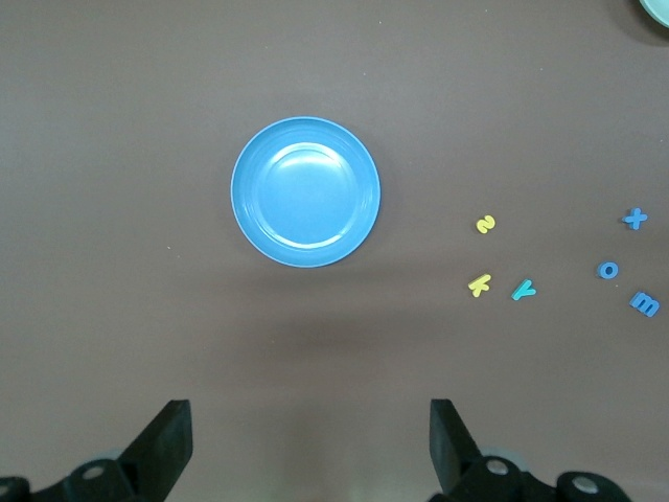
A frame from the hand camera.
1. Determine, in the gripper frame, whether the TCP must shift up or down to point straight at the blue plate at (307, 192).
In the gripper frame, the vertical direction toward the blue plate at (307, 192) is up.
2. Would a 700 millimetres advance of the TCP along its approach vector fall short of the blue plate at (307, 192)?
Nope.
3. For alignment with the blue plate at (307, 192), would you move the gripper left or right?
Relative to the gripper, the blue plate at (307, 192) is on the left.
